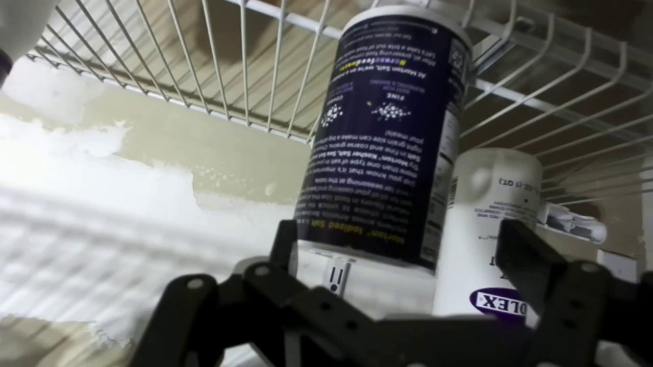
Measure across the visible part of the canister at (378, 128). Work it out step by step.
Real size ≈ 7.7 cm
Endpoints: (320, 116), (456, 145)
Size in pixels = sqrt((456 - 320)^2 + (145 - 116)^2) = 139 px
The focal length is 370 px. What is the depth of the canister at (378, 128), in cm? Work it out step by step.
Depth = focal length * real size / size in pixels = 370 * 7.7 / 139 = 20.5 cm
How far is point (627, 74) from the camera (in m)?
0.225
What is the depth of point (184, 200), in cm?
47.0
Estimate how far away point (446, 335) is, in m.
0.090
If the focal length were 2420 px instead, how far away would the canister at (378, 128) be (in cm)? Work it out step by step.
Depth = focal length * real size / size in pixels = 2420 * 7.7 / 139 = 134.1 cm
